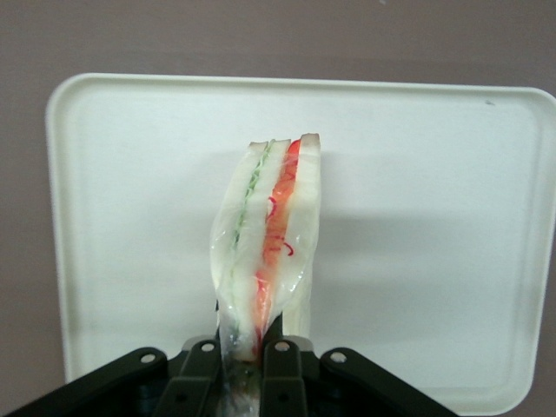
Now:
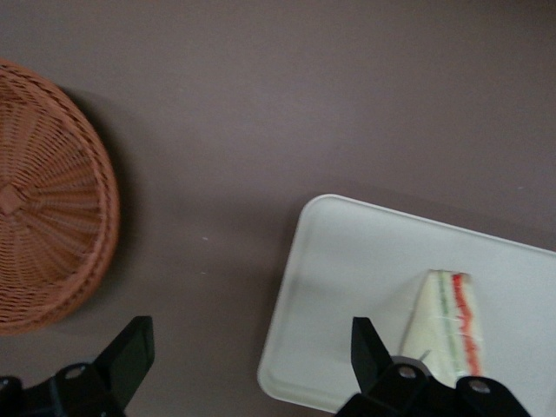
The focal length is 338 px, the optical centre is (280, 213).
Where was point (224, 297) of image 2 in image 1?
out of view
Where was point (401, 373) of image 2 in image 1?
on the gripper
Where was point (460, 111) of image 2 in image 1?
out of view
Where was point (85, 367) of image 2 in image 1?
on the gripper
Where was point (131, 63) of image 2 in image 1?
out of view
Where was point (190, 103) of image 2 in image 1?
out of view
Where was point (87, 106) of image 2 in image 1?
out of view
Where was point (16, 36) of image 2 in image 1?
out of view
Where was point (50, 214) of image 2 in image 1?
out of view
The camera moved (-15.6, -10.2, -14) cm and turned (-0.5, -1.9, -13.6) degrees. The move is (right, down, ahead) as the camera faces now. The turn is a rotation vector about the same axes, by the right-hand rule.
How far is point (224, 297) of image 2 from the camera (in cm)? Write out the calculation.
In image 1: out of view, so can't triangulate
Depth: about 41.1 cm
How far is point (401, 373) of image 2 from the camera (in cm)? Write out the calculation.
In image 1: it moves with the camera, so can't triangulate
Depth: about 10.2 cm
